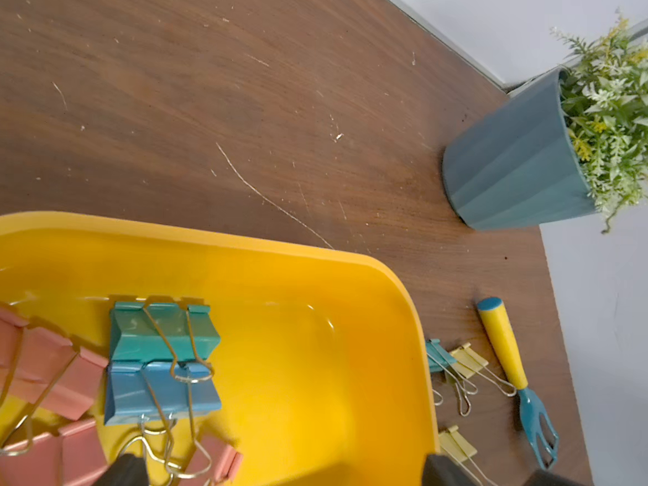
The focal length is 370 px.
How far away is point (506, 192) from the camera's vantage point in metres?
0.391

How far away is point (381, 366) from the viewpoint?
0.825 feet

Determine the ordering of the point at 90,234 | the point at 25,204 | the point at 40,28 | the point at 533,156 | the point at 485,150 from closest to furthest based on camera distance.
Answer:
1. the point at 90,234
2. the point at 25,204
3. the point at 40,28
4. the point at 533,156
5. the point at 485,150

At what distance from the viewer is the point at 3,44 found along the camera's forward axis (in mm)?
169

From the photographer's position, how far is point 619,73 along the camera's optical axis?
341 millimetres

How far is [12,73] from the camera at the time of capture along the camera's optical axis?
17.0 centimetres

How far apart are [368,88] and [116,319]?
0.315m

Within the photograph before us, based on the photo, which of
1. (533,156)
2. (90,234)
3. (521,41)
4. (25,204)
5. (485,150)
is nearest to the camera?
(90,234)

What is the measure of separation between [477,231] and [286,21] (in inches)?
12.29

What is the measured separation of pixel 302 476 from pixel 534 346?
0.401 m

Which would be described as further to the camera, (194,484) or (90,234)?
(194,484)

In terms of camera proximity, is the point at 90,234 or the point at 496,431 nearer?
the point at 90,234

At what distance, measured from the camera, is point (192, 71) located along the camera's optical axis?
0.801ft

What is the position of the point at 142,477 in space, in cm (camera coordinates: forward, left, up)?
(8.3, 4.3, -5.2)

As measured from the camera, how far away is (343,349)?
27.0cm

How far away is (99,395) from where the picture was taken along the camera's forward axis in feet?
0.532

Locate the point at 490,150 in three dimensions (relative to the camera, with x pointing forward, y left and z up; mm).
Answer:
(397, -162, 86)

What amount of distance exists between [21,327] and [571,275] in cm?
71.5

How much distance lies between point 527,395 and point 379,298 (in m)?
0.297

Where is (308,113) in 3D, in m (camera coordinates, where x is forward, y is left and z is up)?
(0.316, 0.015, 0.101)

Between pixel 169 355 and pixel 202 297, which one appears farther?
pixel 202 297

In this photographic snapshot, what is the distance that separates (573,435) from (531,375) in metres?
0.126

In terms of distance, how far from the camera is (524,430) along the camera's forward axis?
1.395 feet
